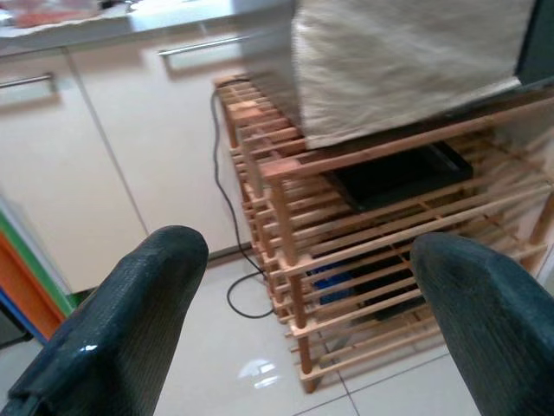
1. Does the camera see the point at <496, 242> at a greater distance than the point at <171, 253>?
Yes.
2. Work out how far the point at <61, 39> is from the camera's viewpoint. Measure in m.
Looks like 0.714 m.
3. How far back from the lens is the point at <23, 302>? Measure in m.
0.959 m.
